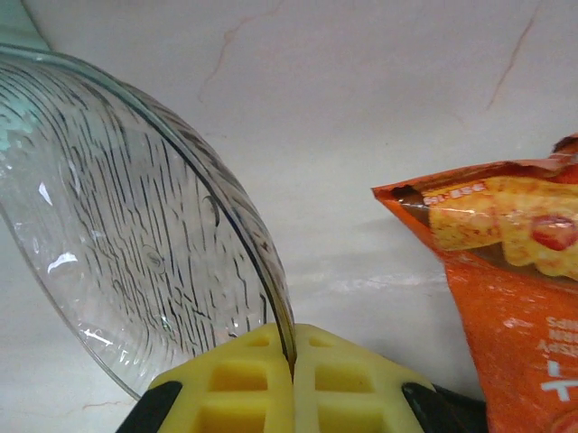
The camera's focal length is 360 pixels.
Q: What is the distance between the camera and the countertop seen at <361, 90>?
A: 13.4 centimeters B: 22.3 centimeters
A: A
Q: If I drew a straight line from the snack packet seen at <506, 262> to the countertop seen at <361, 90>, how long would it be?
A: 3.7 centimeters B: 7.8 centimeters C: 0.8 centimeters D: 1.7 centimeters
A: B
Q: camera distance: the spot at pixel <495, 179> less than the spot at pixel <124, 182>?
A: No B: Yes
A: B
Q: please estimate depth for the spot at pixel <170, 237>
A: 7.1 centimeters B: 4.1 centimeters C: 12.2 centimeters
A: C
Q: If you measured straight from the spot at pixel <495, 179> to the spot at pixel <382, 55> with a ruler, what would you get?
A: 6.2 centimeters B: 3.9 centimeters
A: A
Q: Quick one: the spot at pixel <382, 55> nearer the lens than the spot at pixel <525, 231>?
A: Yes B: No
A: B
